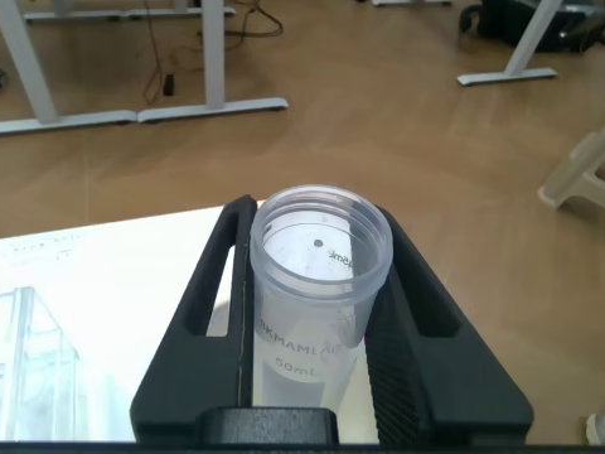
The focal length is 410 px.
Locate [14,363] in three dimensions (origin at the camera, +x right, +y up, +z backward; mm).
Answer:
(-108, -51, -144)

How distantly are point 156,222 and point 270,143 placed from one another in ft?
4.216

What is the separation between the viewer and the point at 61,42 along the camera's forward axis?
1.852 m

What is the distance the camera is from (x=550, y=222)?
1.431 m

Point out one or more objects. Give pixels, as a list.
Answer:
- clear empty tube (322, 284)

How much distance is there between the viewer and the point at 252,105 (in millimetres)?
1636

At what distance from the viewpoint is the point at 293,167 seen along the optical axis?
145.6 cm

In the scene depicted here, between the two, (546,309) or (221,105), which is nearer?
(546,309)

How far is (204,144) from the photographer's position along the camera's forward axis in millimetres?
1480

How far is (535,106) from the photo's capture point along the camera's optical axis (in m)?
1.951

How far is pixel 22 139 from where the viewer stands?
1370 mm

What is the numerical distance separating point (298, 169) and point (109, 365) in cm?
126.5

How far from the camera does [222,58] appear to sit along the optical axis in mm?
1440

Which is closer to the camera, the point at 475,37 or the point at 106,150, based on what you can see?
the point at 106,150

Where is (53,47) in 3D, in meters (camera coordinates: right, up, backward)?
(-1.154, 0.833, -1.810)

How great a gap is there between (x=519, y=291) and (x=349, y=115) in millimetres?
931

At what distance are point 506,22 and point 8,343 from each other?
2.693 m

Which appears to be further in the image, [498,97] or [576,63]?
[576,63]
